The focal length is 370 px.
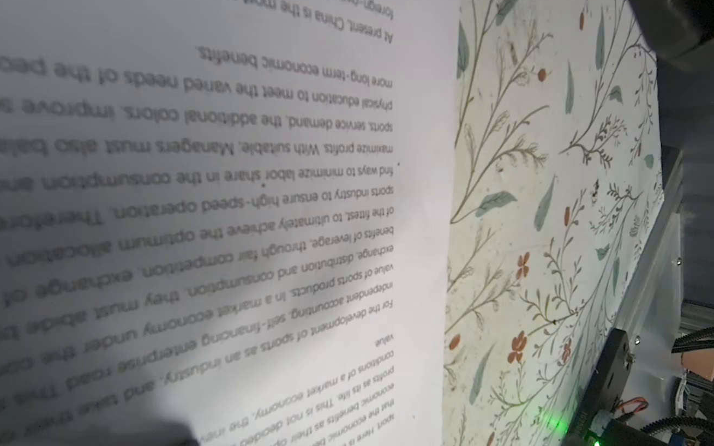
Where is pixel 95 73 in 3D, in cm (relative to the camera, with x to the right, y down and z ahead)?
(-5.1, -2.7, 7.7)

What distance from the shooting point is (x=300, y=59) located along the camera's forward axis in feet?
0.337

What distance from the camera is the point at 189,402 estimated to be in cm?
9.4

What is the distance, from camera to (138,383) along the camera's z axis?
0.284 feet

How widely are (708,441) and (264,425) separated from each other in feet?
1.089

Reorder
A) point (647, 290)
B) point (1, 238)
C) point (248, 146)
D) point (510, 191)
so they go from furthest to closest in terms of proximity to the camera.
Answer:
point (647, 290) → point (510, 191) → point (248, 146) → point (1, 238)

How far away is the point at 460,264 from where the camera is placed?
0.159m

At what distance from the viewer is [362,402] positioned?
0.431 feet

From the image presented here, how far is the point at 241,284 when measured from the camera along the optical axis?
9.9 cm

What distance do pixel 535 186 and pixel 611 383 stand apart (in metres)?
0.227

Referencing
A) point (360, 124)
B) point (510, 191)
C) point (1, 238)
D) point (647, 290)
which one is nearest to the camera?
point (1, 238)

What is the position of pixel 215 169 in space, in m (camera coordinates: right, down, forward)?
(-0.034, -0.012, 0.092)

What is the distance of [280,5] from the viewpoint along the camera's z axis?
9.8 centimetres

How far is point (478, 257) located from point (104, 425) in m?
0.143

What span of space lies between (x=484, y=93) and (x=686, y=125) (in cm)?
36.7

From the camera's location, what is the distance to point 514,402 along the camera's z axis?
0.209 meters

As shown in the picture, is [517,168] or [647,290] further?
[647,290]

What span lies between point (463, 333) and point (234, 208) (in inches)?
4.73

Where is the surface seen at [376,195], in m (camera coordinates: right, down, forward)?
(0.007, -0.008, 0.125)

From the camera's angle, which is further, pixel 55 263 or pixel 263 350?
pixel 263 350

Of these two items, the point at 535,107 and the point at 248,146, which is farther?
the point at 535,107

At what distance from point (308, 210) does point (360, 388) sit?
0.213 feet

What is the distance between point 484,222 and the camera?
6.54 inches
